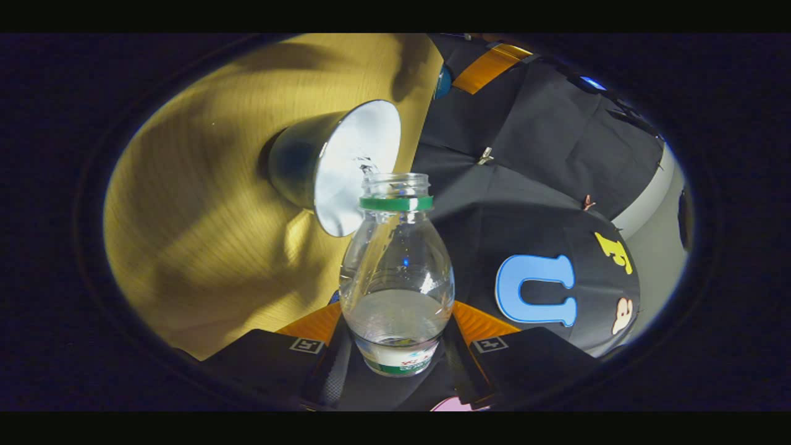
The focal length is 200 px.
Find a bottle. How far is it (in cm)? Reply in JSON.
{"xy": [397, 271], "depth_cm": 8.7}
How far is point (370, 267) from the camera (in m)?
0.089
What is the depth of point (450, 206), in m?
0.554
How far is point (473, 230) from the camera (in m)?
0.522
